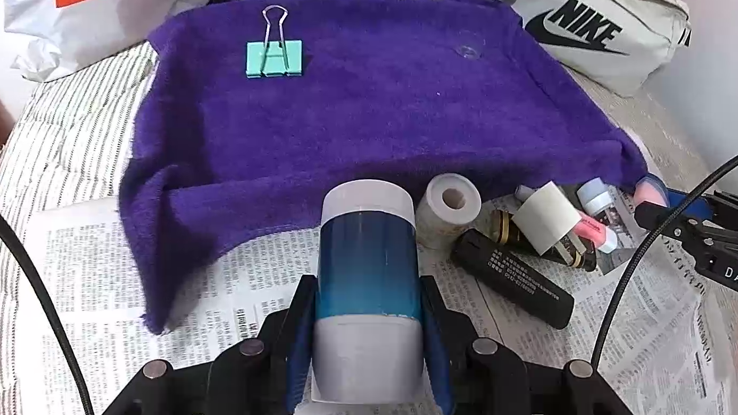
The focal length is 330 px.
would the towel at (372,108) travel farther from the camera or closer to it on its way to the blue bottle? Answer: Closer
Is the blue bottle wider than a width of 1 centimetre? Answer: Yes
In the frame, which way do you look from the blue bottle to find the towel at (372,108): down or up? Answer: Up
